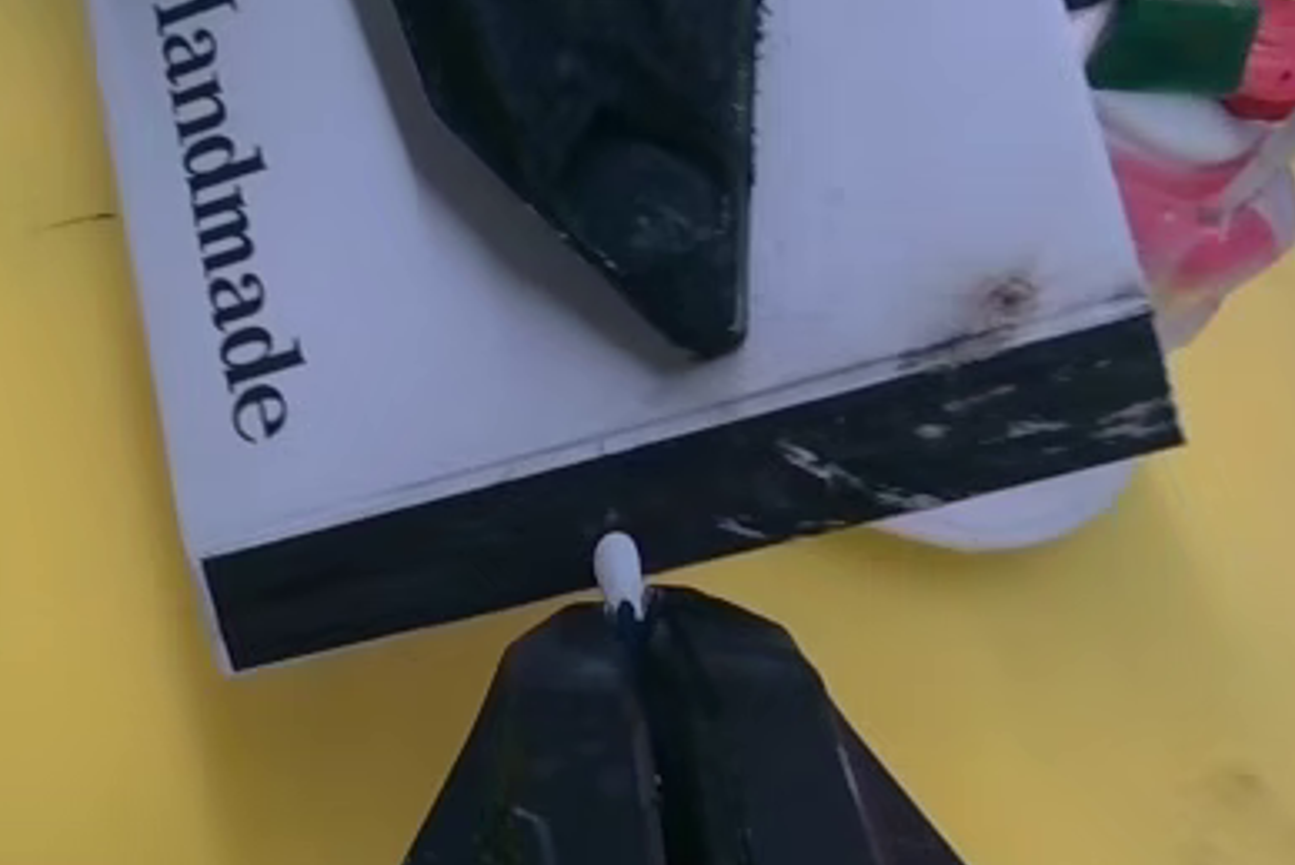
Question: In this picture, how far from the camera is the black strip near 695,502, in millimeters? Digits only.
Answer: 109

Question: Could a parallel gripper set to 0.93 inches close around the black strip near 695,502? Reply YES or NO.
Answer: YES

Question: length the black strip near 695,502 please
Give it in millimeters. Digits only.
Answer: 82

